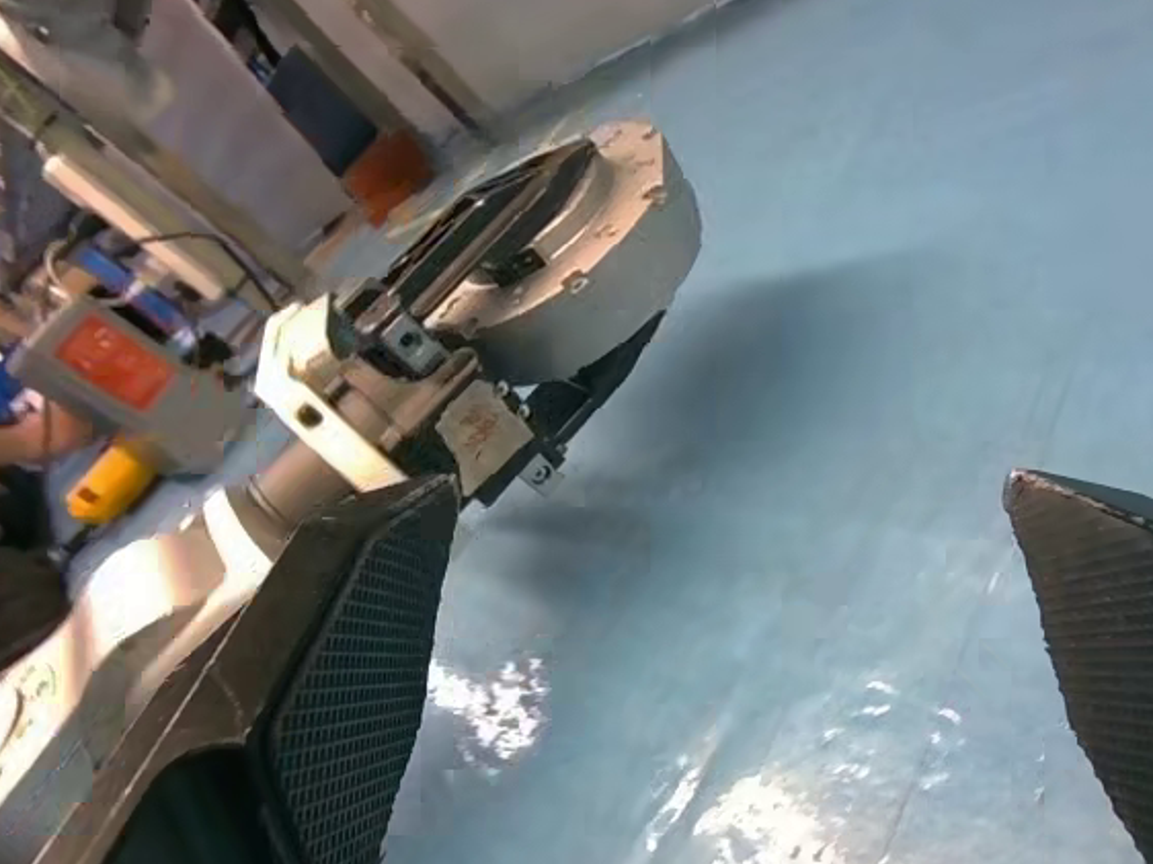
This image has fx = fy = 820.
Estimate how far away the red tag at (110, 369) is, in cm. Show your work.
Physical size ≈ 4.6 cm
Edges: (99, 387), (131, 339)
Size in pixels = √((131 - 99)² + (387 - 339)²) = 58 px
Distance = focal length · physical size / size in pixels = 820 · 4.6 / 58 = 65.0 cm
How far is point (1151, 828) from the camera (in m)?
0.07
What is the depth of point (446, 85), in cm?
89.1
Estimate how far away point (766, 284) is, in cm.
33.6
